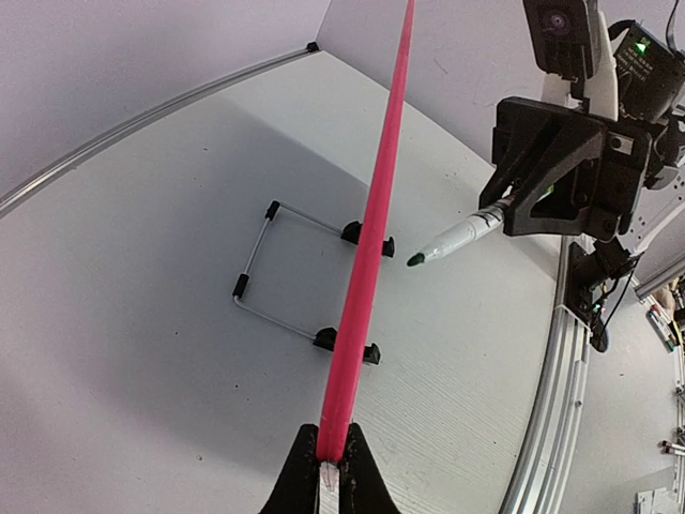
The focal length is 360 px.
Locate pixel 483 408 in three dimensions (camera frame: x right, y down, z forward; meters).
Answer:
(0.193, 0.203, 0.413)

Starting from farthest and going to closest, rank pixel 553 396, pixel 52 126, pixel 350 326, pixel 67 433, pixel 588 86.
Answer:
pixel 553 396 > pixel 52 126 > pixel 67 433 > pixel 588 86 > pixel 350 326

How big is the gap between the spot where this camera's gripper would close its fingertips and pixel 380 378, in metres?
0.32

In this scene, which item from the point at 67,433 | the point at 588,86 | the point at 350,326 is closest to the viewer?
the point at 350,326

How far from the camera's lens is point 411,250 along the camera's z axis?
0.52 meters

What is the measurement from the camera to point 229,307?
14.96 inches

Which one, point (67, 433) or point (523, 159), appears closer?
point (523, 159)

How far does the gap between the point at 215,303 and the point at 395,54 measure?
0.68 m

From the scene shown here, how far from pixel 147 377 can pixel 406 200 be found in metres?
0.45

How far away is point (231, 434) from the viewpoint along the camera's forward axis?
309 mm

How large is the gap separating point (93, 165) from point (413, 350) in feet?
1.59

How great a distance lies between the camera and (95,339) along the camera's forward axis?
0.31 metres

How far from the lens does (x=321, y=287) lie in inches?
17.11

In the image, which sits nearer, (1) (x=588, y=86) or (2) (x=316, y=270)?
(1) (x=588, y=86)

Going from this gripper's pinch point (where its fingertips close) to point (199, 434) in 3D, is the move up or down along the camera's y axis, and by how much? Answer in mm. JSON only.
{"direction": "down", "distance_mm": 121}

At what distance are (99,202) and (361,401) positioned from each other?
39.1 cm

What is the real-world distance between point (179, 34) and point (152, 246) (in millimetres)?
335

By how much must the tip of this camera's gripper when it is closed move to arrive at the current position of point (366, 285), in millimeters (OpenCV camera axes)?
(7, -44, -12)

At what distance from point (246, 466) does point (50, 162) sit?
463 mm

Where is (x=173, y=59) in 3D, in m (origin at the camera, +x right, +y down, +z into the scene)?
(-0.253, -0.304, 0.488)

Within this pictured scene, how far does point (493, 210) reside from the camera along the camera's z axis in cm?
14.6

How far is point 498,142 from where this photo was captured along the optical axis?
8.56 inches

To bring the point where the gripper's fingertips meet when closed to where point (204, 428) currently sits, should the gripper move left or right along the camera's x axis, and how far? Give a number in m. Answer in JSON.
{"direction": "left", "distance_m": 0.122}

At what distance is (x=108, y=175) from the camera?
41.4 cm

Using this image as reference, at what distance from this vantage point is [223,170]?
1.579 feet

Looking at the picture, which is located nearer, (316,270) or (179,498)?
(179,498)

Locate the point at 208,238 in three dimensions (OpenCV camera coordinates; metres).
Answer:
(-0.149, -0.015, 0.418)
